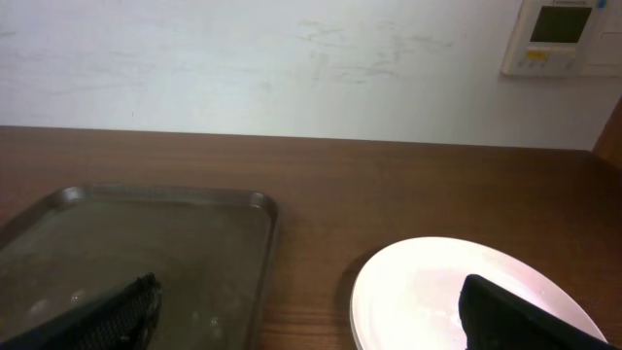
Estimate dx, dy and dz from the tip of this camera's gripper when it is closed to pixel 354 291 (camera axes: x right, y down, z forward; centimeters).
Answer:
(4.0, 6.7, 17.9)

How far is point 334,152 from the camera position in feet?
1.910

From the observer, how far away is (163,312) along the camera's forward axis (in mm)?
274

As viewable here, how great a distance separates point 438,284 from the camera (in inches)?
11.96

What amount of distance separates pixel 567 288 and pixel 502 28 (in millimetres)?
430

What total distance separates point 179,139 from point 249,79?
176mm

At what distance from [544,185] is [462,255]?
0.992 ft

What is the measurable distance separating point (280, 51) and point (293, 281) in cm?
40.5

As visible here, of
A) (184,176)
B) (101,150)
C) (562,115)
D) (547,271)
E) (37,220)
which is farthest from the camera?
(562,115)

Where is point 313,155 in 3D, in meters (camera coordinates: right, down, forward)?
(0.009, -0.033, 0.566)

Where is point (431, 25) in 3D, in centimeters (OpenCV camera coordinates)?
(21.1, -25.2, 53.4)

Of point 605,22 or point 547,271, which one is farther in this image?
point 605,22

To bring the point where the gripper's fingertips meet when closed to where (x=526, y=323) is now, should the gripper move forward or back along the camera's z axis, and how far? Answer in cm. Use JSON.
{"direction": "back", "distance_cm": 2.8}

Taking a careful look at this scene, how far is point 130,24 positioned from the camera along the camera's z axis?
0.530 meters

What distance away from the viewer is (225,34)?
21.22 inches

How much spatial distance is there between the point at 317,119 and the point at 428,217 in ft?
0.971

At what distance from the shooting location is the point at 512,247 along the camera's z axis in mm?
370

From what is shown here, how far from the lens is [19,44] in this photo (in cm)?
54.6

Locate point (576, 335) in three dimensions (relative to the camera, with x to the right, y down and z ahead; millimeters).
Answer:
(52, 31, 60)

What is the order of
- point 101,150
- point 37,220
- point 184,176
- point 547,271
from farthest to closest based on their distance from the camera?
1. point 101,150
2. point 184,176
3. point 37,220
4. point 547,271

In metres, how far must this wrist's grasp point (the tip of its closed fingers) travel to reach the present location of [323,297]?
0.217

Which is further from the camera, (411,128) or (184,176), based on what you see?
(411,128)

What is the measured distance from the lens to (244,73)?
1.878ft

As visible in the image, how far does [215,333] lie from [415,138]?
0.520 meters

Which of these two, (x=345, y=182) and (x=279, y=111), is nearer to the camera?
(x=345, y=182)

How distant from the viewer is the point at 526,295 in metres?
0.281

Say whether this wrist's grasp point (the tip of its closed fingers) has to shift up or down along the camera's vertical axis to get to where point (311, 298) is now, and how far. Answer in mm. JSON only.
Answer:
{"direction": "down", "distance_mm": 82}
